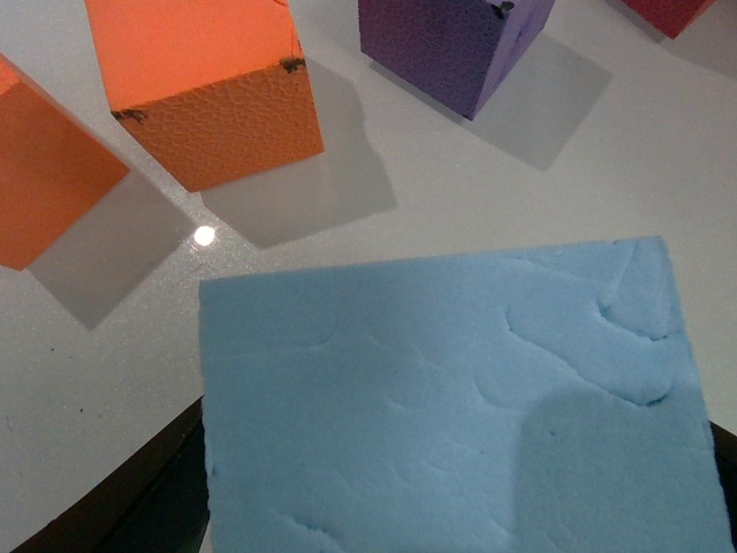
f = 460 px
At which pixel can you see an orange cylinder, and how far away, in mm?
I can't tell, because I don't see any orange cylinder.

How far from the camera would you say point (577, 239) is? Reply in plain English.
The camera's distance to point (577, 239) comes out to 188 mm.

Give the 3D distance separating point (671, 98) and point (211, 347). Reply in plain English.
Straight-line distance, point (671, 98) to point (211, 347): 224 mm.

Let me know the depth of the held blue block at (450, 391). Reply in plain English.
In this image, the depth of the held blue block at (450, 391) is roughly 64 mm.

